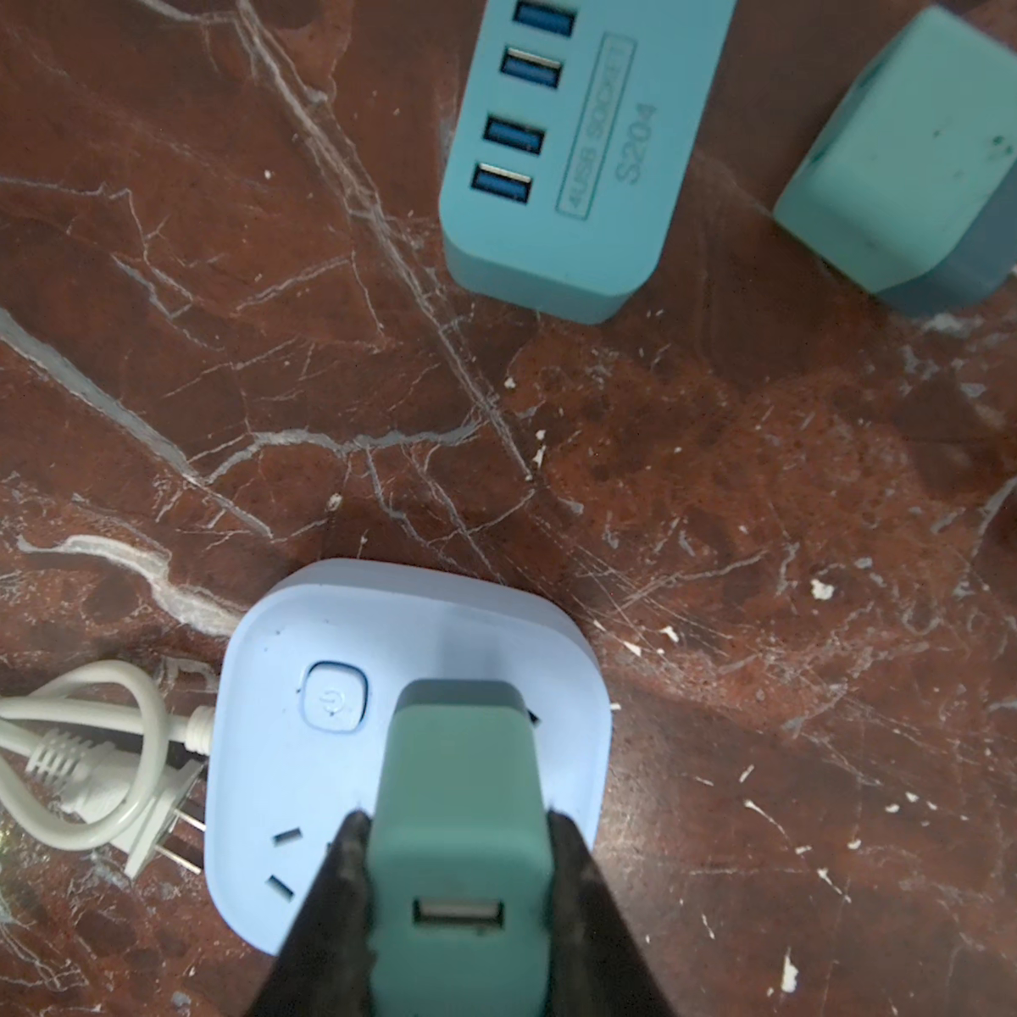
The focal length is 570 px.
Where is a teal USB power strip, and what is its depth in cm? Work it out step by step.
Pixel: (586, 86)
Edges: (461, 106), (685, 169)
Apparent size = √((685 − 461)² + (169 − 106)²) = 233 px
Real size ≈ 4.9 cm
Distance from the camera = focal length × real size / apparent size = 570 × 4.9 / 233 = 12.0 cm
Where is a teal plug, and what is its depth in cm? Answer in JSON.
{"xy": [954, 150], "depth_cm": 12.0}
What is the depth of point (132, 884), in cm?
18.5
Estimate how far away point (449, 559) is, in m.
0.165
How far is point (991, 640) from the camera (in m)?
0.159
